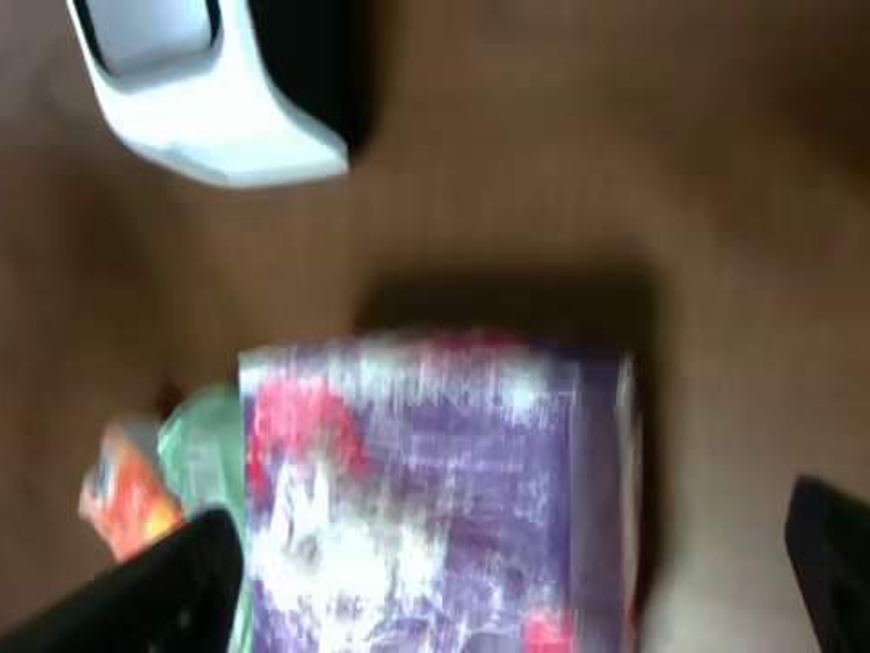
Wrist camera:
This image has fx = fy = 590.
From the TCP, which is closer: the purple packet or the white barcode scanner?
the purple packet
